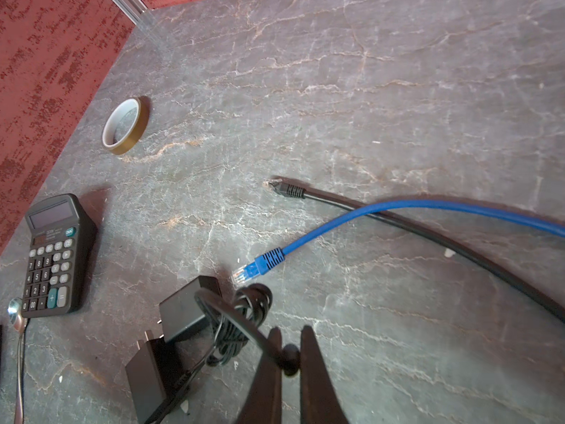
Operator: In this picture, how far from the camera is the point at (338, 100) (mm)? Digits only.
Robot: 234
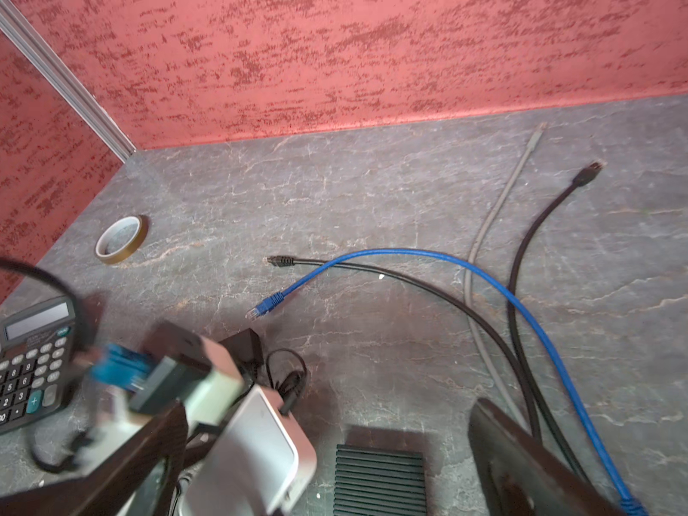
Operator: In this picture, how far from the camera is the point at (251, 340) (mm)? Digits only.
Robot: 317
